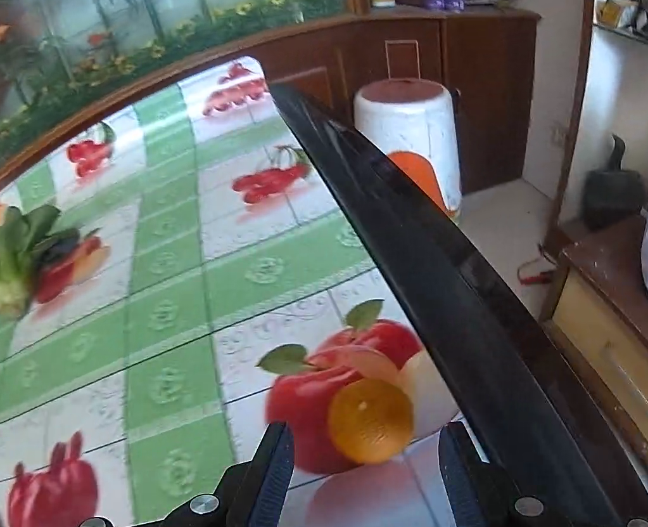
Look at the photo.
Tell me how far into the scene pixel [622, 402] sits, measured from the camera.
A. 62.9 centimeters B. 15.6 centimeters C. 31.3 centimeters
A
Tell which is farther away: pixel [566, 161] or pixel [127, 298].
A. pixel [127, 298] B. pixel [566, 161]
B
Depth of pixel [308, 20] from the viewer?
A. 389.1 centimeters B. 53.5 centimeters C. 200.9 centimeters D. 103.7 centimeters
D
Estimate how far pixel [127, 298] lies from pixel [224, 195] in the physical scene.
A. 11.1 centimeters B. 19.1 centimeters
A
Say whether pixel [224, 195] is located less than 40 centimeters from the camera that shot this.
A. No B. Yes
B
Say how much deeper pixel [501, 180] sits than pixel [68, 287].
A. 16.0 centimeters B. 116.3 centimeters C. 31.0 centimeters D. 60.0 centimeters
B
